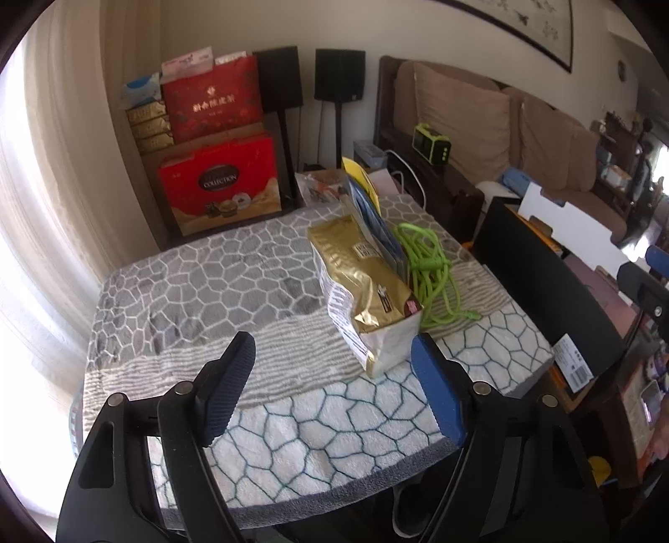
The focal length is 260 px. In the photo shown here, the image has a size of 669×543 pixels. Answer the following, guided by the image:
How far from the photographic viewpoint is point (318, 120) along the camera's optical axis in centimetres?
96.4

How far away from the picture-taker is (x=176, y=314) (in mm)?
282

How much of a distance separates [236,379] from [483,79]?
4.708 ft

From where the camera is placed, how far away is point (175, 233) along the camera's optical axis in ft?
2.314

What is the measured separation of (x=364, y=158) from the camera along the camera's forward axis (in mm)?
1004

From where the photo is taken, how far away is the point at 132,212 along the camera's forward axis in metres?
0.468

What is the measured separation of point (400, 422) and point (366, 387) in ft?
0.156

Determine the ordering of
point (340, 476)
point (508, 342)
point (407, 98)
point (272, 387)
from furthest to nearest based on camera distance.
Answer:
point (407, 98), point (508, 342), point (272, 387), point (340, 476)

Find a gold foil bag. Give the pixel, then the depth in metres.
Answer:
[362,275], 0.187 metres

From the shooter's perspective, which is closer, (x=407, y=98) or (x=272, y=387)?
(x=272, y=387)

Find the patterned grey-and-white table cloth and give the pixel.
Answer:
(208, 284)

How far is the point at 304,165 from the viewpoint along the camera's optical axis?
107.9cm

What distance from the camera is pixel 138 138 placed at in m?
0.515

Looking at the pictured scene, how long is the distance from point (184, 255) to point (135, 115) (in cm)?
53.3

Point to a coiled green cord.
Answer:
(426, 272)

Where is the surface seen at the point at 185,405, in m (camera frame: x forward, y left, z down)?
(0.061, 0.044, 0.041)

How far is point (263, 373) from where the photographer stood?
233mm

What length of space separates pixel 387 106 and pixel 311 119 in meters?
0.340

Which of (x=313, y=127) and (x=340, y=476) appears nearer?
(x=340, y=476)

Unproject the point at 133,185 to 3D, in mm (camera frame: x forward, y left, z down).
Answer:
(453, 470, -196)
